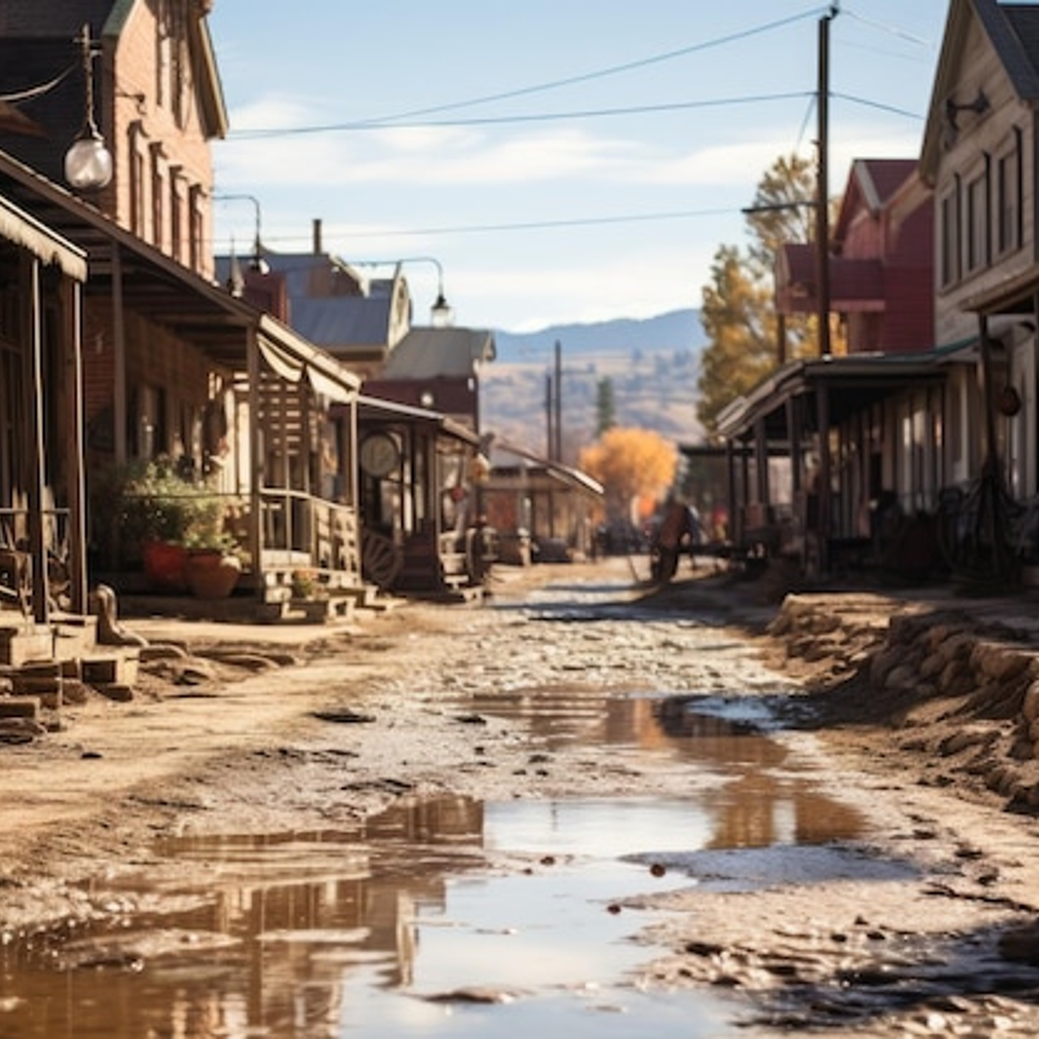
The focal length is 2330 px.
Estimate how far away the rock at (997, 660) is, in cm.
1435.9
